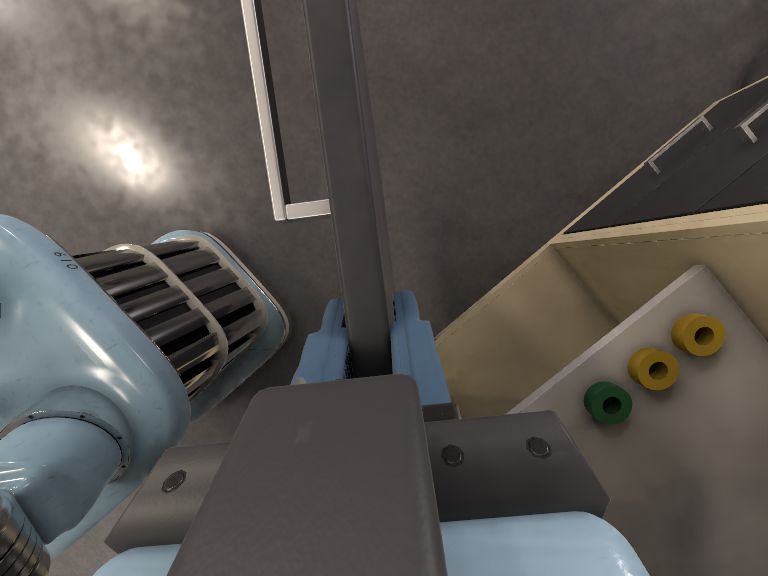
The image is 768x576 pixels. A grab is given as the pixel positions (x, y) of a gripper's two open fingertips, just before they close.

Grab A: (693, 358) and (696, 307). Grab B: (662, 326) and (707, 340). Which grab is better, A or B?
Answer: A

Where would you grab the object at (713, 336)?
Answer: [[684, 359], [702, 307]]

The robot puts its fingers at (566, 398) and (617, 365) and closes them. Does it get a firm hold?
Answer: No

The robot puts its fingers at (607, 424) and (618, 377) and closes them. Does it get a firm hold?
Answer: Yes

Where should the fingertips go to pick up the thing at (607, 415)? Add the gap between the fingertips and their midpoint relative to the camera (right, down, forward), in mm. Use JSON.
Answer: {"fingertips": [[588, 421], [621, 379]], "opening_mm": 81, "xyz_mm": [343, 175, 455]}

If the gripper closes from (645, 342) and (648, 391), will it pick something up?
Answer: Yes

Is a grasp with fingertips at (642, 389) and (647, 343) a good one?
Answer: Yes

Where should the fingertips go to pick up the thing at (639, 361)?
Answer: [[636, 390], [661, 343]]

